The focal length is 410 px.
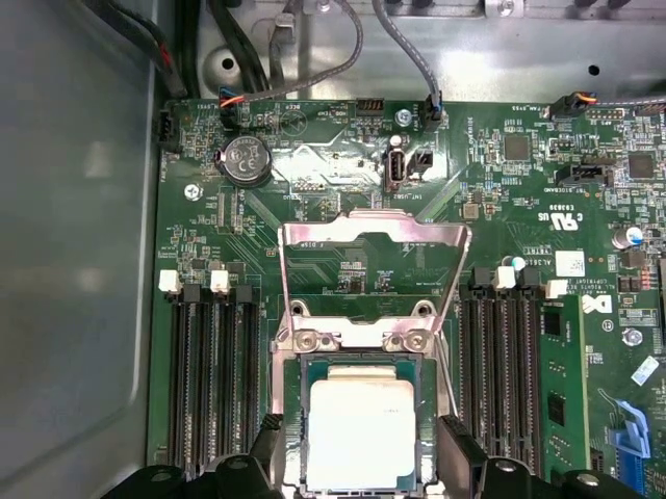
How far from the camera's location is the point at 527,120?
0.189m

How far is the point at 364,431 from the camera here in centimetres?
16.7

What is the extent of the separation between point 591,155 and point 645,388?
0.349ft

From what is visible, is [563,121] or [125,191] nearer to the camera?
[125,191]

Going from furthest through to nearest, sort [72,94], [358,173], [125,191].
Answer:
[358,173]
[125,191]
[72,94]

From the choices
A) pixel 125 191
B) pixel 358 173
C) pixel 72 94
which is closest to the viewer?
pixel 72 94

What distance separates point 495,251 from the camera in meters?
0.183

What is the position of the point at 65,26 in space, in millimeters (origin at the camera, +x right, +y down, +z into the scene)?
(-80, -69, 123)

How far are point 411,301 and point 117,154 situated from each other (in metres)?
0.132

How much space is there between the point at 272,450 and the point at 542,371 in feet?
0.387

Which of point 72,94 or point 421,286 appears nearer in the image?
point 72,94

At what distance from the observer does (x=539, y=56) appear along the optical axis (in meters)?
0.206

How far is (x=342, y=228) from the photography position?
0.416ft

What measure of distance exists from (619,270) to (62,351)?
0.721 ft

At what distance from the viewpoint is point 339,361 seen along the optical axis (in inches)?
6.77

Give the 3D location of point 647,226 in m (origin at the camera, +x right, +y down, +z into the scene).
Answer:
(0.144, -0.013, 0.186)

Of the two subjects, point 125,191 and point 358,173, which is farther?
point 358,173

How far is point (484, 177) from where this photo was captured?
0.186 m

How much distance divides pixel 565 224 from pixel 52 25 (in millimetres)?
204

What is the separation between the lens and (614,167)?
18.8 cm

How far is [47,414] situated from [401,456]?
0.126 m

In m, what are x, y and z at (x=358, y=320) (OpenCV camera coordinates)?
(0.012, 0.028, 0.179)

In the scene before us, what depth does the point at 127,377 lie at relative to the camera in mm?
163
